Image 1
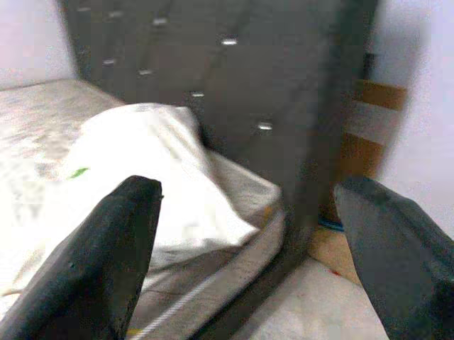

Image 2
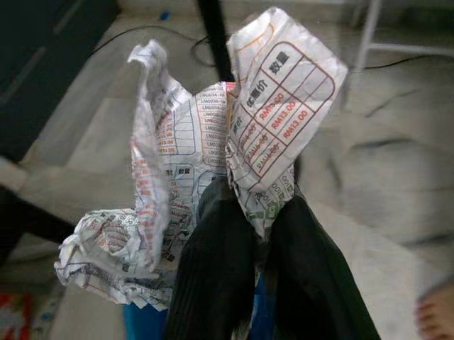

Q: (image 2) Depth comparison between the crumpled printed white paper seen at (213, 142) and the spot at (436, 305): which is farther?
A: Of the crumpled printed white paper seen at (213, 142) and the spot at (436, 305), the one with the larger depth is the spot at (436, 305).
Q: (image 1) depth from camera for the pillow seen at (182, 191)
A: The depth at the pillow seen at (182, 191) is 50.8 centimetres.
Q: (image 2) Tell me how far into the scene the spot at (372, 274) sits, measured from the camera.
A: The spot at (372, 274) is at a depth of 62.3 centimetres.
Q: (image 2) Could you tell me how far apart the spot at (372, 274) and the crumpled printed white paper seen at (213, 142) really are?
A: From the spot at (372, 274) to the crumpled printed white paper seen at (213, 142) it is 65.9 centimetres.
